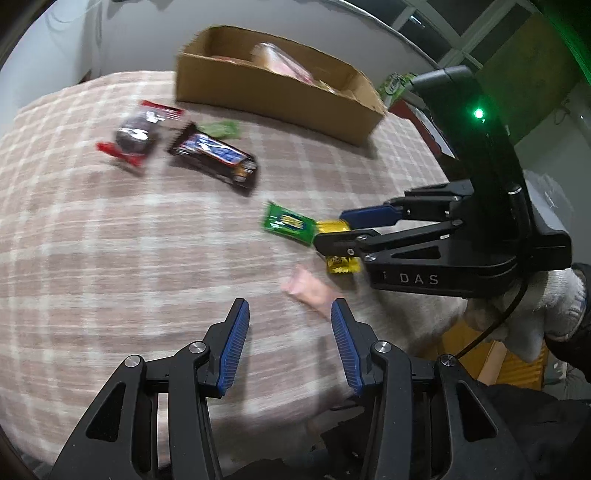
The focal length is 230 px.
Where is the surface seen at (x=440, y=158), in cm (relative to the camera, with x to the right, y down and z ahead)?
(52.9, -31.0, 63.7)

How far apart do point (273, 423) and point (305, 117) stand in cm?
29.4

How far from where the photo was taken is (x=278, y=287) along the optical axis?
16.0 cm

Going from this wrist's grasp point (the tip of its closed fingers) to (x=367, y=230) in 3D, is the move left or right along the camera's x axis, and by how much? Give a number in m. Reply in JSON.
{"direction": "right", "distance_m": 0.051}

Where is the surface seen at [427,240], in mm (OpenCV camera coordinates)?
(75, -3, 109)

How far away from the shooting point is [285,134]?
0.23m

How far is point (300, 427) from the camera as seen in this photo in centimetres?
12.1

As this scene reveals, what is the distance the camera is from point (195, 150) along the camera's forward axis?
0.16 meters

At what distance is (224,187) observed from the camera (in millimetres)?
179

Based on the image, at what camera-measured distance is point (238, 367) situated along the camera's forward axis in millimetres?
127

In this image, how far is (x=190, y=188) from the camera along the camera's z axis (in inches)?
6.54

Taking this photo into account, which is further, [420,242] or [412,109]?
[412,109]

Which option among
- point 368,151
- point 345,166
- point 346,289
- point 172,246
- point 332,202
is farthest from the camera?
point 368,151

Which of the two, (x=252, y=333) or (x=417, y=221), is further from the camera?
(x=417, y=221)

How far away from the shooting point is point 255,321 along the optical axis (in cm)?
14.4

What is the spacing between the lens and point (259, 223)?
6.93 inches

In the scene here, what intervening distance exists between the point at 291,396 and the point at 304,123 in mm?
274

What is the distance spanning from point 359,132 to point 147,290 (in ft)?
0.92

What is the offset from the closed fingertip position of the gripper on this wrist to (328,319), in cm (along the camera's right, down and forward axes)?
(2.8, 2.1, 3.3)

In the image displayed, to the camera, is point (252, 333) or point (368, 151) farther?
point (368, 151)

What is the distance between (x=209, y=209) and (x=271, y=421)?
159 mm

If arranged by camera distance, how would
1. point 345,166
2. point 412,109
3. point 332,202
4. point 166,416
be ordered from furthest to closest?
point 412,109
point 345,166
point 332,202
point 166,416

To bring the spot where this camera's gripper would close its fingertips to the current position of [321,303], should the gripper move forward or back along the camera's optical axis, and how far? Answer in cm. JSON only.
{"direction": "forward", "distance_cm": 3.6}

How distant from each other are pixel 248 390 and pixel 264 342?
0.115 feet

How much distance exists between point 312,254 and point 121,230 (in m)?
0.15

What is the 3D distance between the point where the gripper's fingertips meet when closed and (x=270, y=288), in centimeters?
3.1

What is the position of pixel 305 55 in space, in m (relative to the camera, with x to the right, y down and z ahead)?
(0.023, -0.311, 0.276)
